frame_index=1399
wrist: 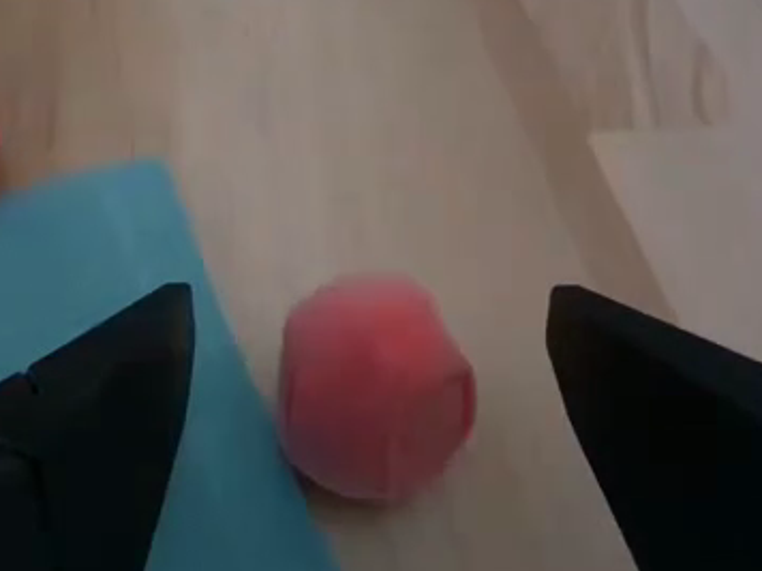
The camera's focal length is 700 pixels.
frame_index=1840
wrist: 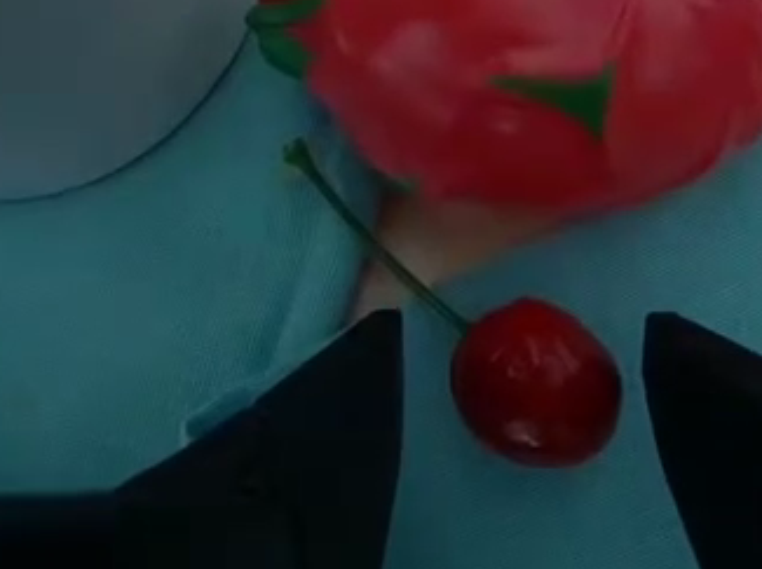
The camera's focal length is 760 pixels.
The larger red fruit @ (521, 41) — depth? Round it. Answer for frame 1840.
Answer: I'd say 9 cm.
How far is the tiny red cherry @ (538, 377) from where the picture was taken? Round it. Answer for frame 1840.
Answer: Maybe 10 cm.
